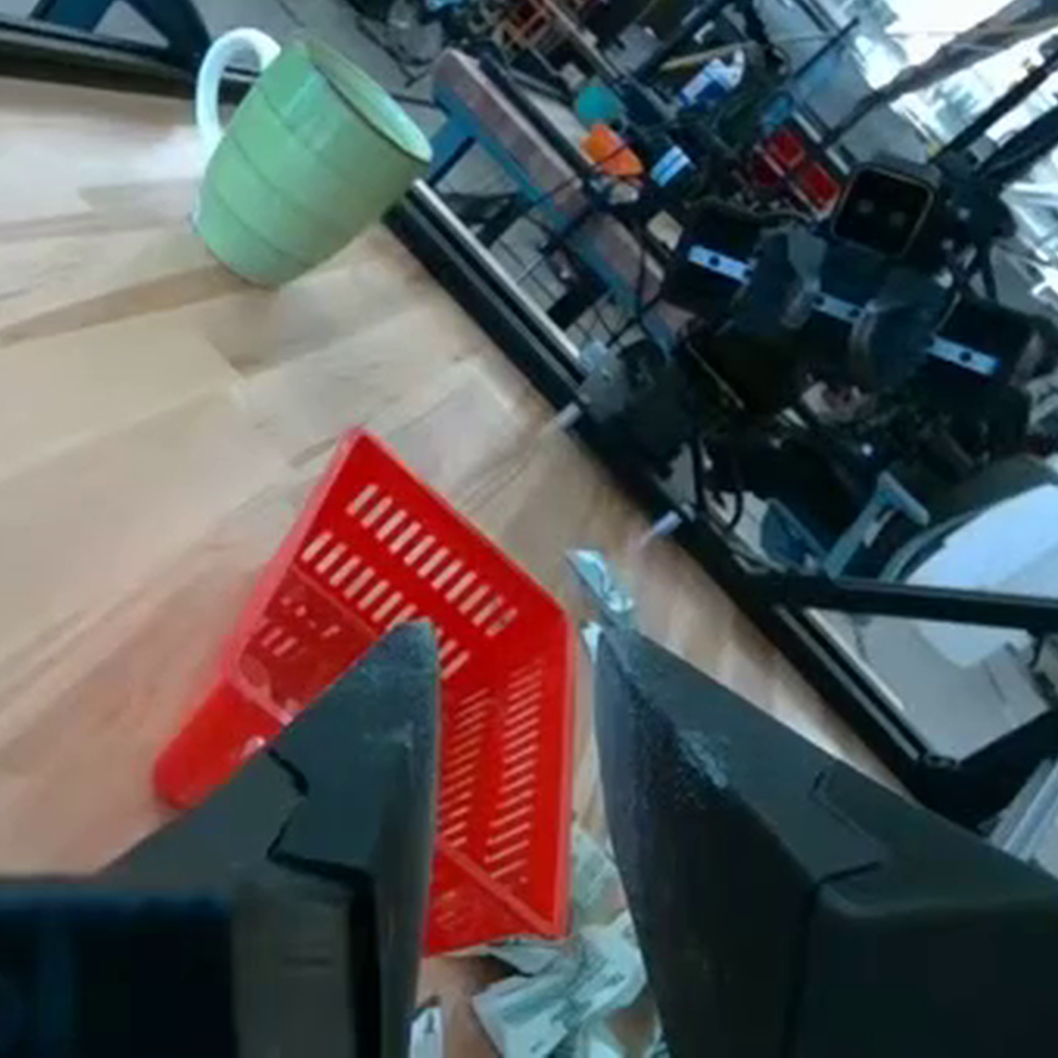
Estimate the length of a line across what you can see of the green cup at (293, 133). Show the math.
Physical size ≈ 12.0 cm
Opposite edges: (198, 229), (358, 69)
Size in the image = √((358 - 198)² + (229 - 69)²) = 226 px
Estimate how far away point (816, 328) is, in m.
0.548
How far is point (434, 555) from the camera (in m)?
0.380
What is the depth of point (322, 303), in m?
0.565
